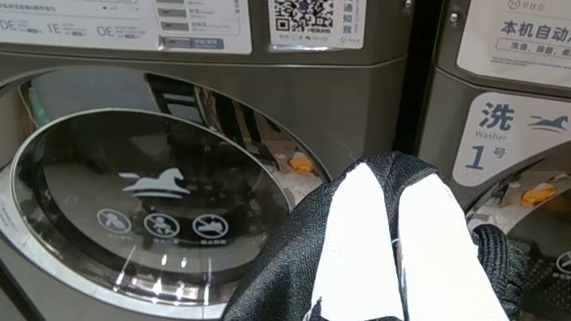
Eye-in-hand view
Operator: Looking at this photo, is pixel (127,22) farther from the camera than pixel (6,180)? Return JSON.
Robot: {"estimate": false}
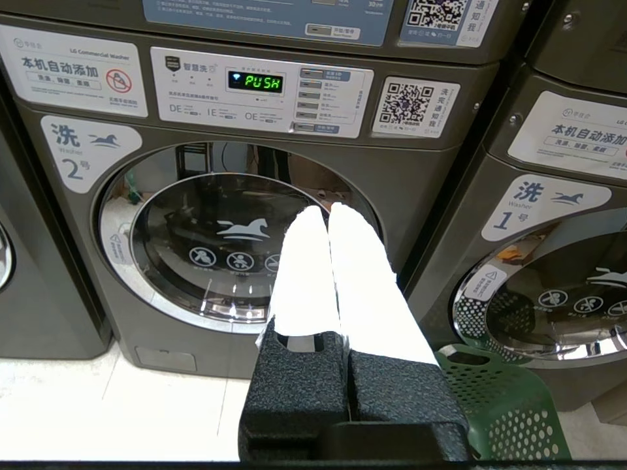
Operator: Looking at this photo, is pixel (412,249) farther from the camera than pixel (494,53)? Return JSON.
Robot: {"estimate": true}
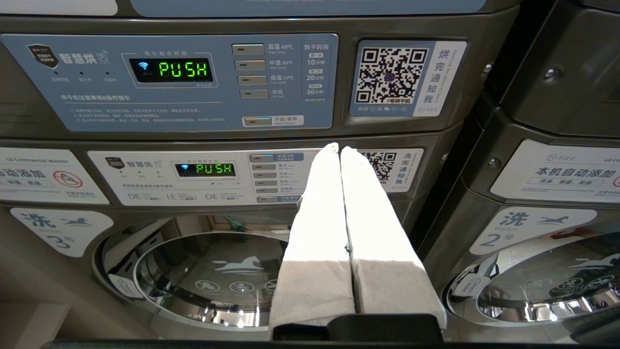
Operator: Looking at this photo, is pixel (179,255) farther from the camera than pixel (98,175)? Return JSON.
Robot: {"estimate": true}
